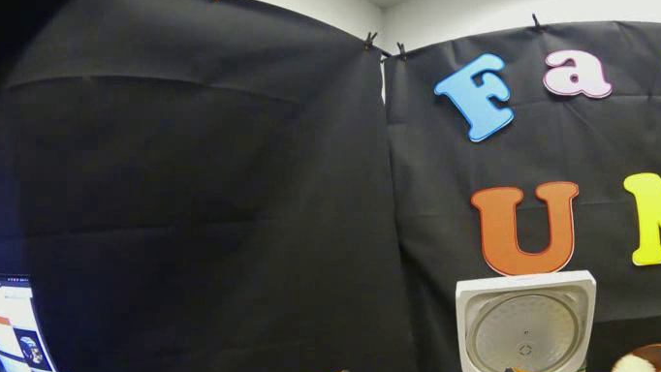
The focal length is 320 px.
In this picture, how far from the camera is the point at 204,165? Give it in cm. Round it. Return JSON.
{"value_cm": 66}
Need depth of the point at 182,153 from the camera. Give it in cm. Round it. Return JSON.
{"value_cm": 63}
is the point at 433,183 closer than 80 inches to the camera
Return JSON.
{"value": true}
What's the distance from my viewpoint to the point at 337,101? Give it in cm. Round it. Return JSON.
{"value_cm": 95}
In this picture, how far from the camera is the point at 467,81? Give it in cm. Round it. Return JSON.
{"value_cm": 94}
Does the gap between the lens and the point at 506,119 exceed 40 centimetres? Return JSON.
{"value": true}
